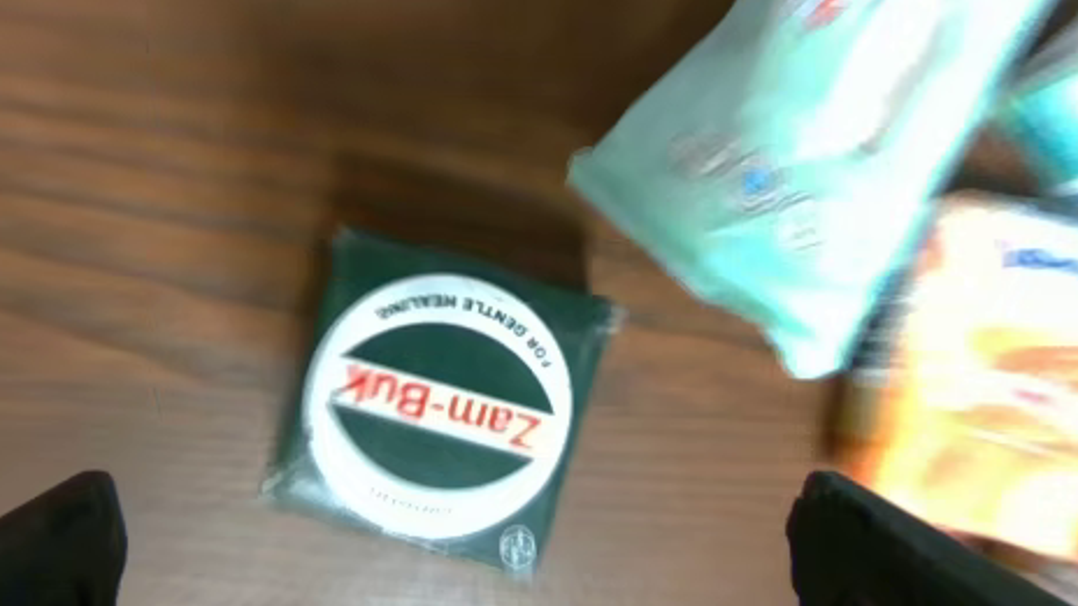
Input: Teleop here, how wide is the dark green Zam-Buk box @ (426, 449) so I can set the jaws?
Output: 5.9 centimetres.
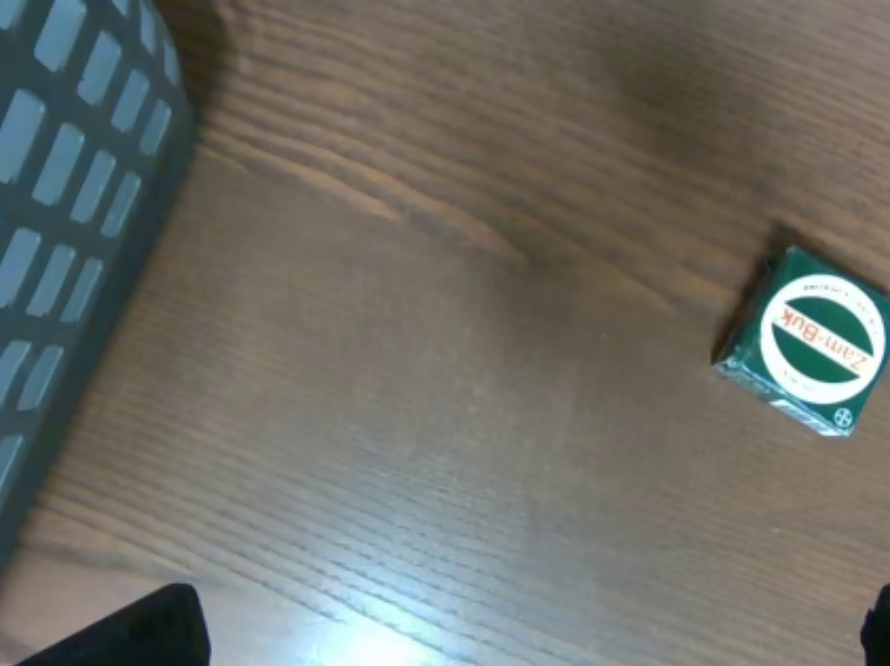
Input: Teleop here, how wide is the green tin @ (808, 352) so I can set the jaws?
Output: 6.1 centimetres.
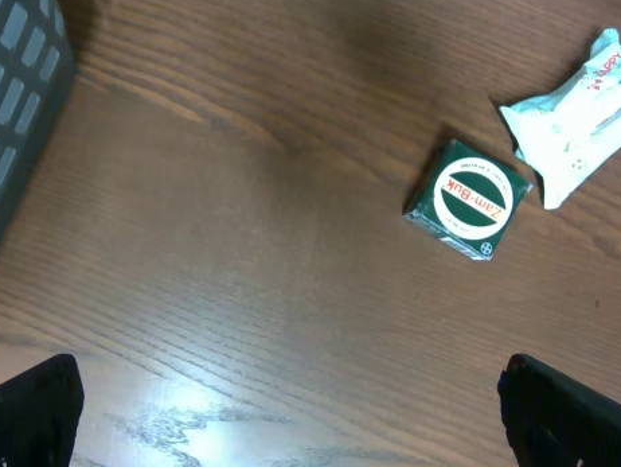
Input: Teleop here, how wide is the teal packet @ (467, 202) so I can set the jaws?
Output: 6.1 centimetres.
